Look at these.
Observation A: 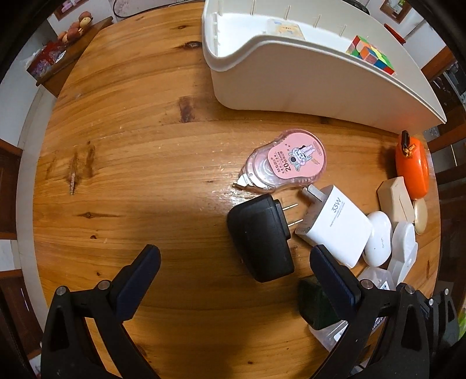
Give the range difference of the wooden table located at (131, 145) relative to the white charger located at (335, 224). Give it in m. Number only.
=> 0.025
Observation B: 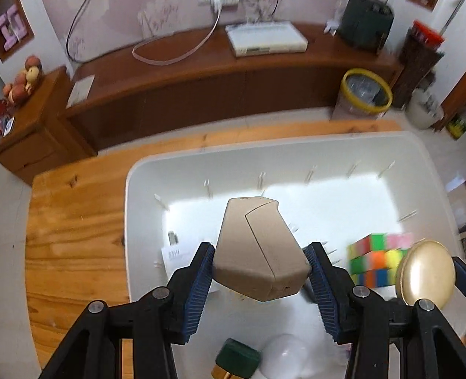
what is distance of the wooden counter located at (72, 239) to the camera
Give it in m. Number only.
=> 0.243
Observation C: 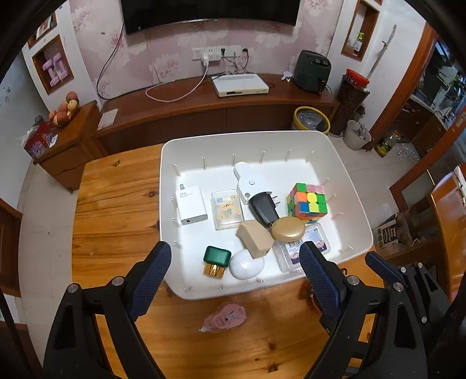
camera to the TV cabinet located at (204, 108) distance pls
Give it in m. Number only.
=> 0.886
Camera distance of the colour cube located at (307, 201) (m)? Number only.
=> 0.267
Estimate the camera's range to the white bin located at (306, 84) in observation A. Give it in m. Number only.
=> 0.101
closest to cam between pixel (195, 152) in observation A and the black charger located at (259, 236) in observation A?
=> black charger located at (259, 236) in observation A
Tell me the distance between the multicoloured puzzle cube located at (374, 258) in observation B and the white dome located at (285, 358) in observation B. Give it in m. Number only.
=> 0.136
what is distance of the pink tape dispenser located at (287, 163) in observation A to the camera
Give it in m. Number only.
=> 0.123
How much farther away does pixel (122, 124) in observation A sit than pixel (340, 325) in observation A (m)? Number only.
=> 0.043
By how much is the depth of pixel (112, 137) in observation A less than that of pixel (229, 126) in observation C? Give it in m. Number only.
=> 0.946
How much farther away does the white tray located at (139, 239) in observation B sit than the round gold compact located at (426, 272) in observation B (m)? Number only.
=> 0.092
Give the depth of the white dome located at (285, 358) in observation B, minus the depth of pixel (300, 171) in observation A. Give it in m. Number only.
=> 0.060
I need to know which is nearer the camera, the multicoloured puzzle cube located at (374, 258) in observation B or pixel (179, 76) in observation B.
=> multicoloured puzzle cube located at (374, 258) in observation B
